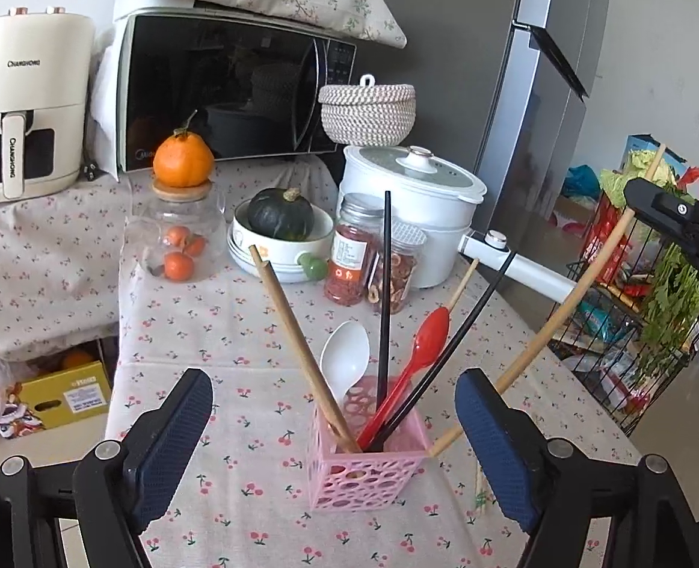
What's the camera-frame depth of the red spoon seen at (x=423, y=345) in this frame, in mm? The image puts the red spoon seen at (x=423, y=345) at a depth of 259 millimeters.
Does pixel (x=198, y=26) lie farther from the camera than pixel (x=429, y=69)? no
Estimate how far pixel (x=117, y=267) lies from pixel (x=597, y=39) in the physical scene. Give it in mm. Pixel (x=597, y=39) and pixel (x=117, y=267) are 1689 millimeters apart.
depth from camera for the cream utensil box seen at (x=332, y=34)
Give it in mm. The camera can't see the cream utensil box from here.
